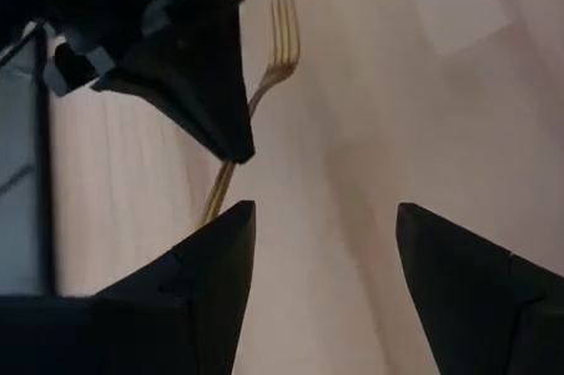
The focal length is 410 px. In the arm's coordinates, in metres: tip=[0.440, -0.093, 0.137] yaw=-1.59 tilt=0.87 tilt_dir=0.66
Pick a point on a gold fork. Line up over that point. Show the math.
Gold fork: at (285, 59)
Spot straight below the gripper: (472, 249)
Gap right in the image: about -0.116 m
Gap up in the image: about 0.147 m
Image right, in the arm's axes = (cos(yaw), sin(yaw)) = (cos(-1.59), sin(-1.59)) = (-0.019, -1.000)
Image up, in the arm's axes = (-sin(yaw), cos(yaw)) = (1.000, -0.019)
Move = gap right * image right + gap up * image up = -0.116 * (-0.019, -1.000) + 0.147 * (1.000, -0.019) = (0.149, 0.113) m
Goal = tip + move = (0.440, -0.093) + (0.149, 0.113) = (0.589, 0.020) m
Distance to move = sqrt(0.149^2 + 0.113^2) = 0.187 m
Lined up before the move (within 0.02 m)? 0.187 >= 0.02, so no
